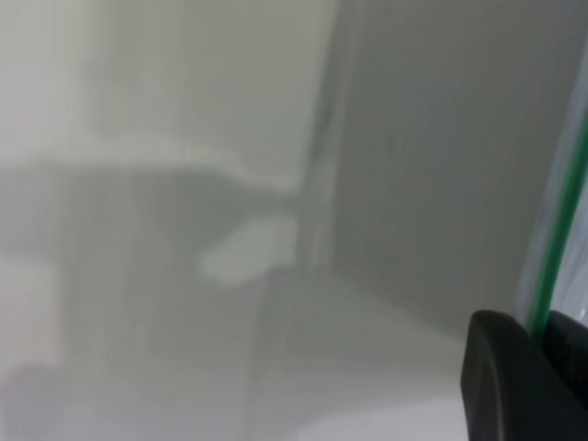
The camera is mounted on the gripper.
please estimate depth for the point at x=164, y=354
I need it in mm. Digits only.
214
Is distance camera to the point at x=227, y=385 smaller than 97 mm? Yes or no?
no
How far into the scene is the point at x=144, y=277, counting from the camera, in mm? Digits only.
209
how far away is the point at x=46, y=228 from the camera in this shot
I need it in mm. Digits only.
199
Checking: how far is the point at x=46, y=228 from the point at x=295, y=411, in mm? Digits only.
118
How far from the camera would you say the point at x=295, y=411 is, in mm? Digits only.
230
Compute the depth of the point at x=98, y=242 in camera coordinates. I need it in mm. Digits only.
204
